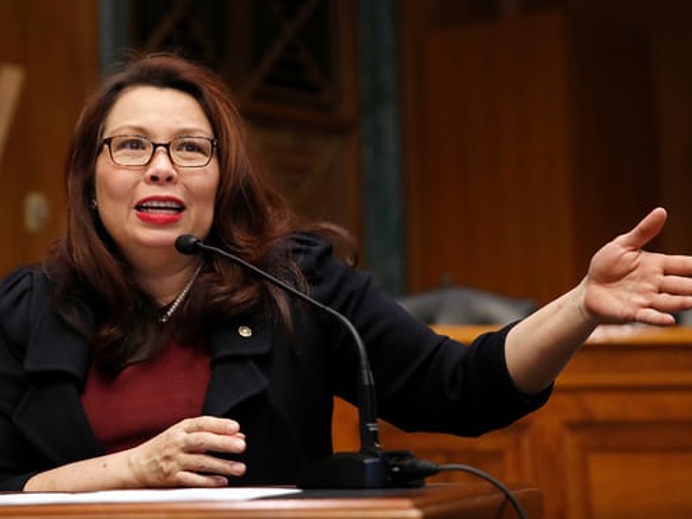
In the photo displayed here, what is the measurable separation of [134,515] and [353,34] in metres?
11.3

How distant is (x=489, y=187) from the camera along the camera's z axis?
13.4 meters

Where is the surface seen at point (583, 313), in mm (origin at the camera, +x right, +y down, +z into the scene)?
(293, 66, 3616)

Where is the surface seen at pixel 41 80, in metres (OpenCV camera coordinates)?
(-1.17, -0.69, 11.27)

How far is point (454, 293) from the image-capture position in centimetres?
703

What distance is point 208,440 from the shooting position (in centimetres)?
343

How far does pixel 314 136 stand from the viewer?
13.6 m

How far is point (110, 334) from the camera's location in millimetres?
4261

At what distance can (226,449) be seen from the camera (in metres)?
3.39

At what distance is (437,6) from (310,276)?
32.2 ft

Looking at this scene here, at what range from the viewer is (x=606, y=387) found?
630 cm

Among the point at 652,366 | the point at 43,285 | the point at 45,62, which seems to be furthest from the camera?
the point at 45,62

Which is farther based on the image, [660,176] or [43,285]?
[660,176]

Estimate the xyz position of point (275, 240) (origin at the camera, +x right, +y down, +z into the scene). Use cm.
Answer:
(-11, -3, 445)

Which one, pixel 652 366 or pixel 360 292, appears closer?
pixel 360 292

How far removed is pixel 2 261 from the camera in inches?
430

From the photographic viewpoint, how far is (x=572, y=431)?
6247mm

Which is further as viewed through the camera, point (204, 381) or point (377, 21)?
point (377, 21)

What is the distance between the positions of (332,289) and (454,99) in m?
9.37

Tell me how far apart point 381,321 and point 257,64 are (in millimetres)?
8886

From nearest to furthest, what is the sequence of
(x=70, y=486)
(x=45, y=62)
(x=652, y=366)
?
(x=70, y=486) → (x=652, y=366) → (x=45, y=62)

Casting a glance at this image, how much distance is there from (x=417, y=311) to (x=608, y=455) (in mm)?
902

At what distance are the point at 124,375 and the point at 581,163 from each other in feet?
30.0
